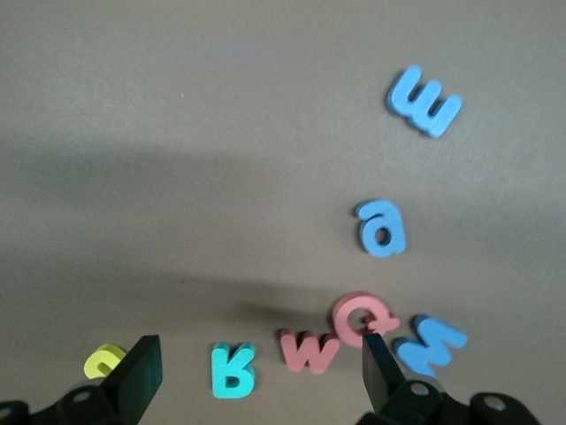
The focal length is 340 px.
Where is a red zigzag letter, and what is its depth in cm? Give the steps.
Location: (319, 356)
Edge pixels: (281, 349), (334, 355)
Apparent span = √((334 − 281)² + (355 − 349)²) = 53 px
True span ≈ 3.3 cm
Depth = focal length × true span / apparent span = 340 × 3.3 / 53 = 21.2 cm
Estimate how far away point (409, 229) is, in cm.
20.3
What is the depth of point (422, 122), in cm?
18.6
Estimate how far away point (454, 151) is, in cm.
19.6
